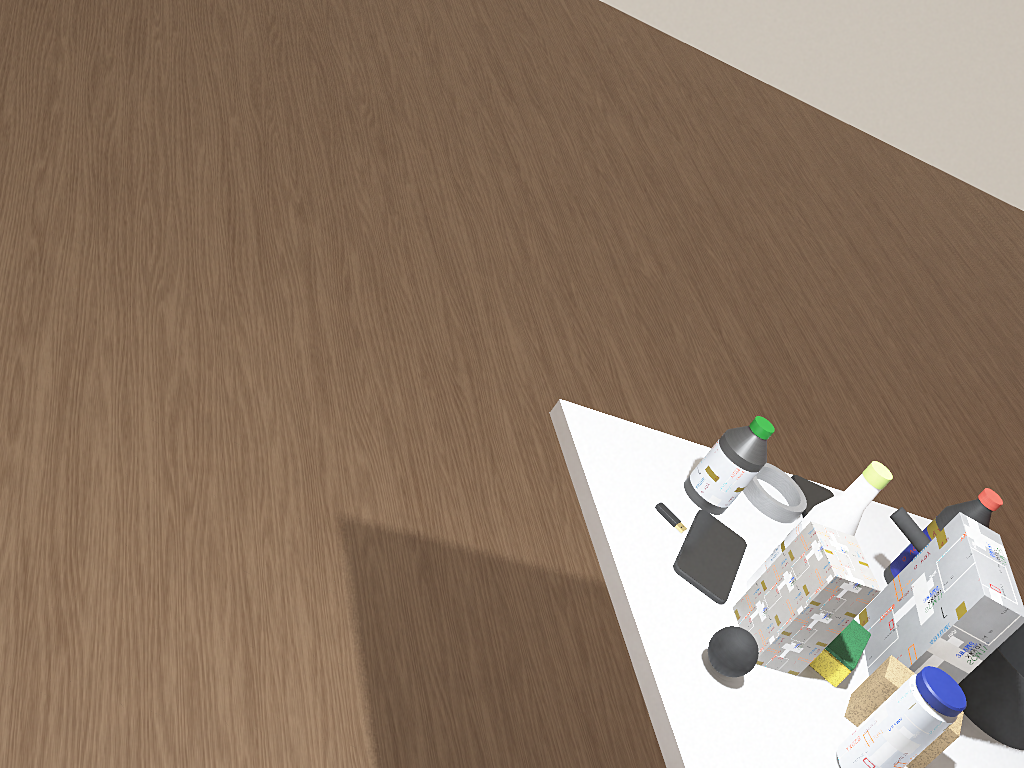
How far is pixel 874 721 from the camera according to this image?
1498 mm

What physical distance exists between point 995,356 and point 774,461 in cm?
203.0

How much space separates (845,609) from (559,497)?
137.8cm

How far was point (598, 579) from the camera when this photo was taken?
2751 mm

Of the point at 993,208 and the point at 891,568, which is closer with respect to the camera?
the point at 891,568

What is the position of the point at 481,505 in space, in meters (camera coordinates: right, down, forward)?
(-0.061, 0.243, 2.732)

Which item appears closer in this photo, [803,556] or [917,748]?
[917,748]

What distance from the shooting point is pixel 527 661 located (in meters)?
2.448

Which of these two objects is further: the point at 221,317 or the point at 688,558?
the point at 221,317

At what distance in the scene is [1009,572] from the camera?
64.69 inches

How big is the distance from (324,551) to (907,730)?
46.90 inches

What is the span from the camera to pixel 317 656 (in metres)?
2.189

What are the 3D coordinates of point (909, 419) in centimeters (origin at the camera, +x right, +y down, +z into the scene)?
(124.3, 11.1, 426.4)

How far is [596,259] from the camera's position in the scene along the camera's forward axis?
3930mm

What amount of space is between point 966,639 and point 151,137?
2229 mm

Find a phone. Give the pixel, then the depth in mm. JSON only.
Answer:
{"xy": [710, 557], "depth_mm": 1700}

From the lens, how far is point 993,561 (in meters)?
1.643

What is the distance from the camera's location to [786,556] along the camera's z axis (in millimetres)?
1597
